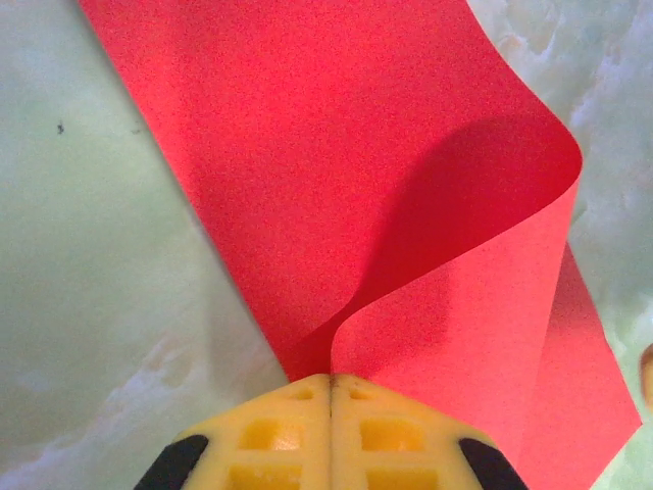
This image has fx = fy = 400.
viewer distance to point [316, 39]	9.4cm
farther from camera (point [497, 405] vs point [166, 130])	point [497, 405]
point [586, 432] distance from lens	12.7cm
Distance (point [497, 405], point [390, 408])	5.3cm
farther item, point [412, 190] vs point [616, 454]	point [616, 454]
Euclidean point [166, 130]–point [586, 432]	15.0cm
d(point [316, 39], point [412, 190])	4.3cm
point [390, 408] depth (from camera)	7.4cm
